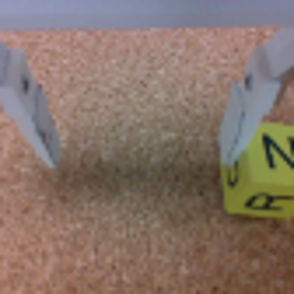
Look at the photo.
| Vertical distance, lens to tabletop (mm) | 182 |
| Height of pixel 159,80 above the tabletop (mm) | 0 |
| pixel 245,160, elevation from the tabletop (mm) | 36 |
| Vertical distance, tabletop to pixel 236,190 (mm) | 21 |
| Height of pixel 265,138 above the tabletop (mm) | 39 |
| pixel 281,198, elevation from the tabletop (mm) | 25 |
